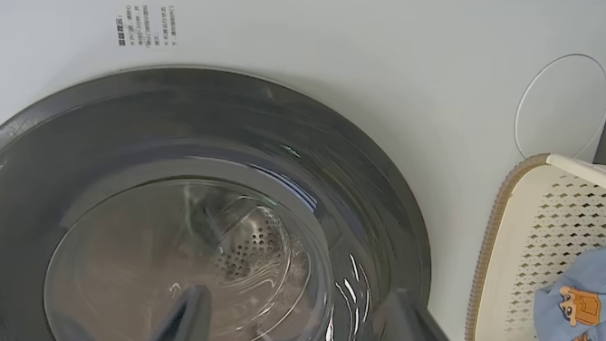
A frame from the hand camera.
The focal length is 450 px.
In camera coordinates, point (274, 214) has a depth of 45.9 cm.
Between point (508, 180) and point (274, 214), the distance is 23.2 cm.
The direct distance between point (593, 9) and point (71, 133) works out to 45.2 cm.
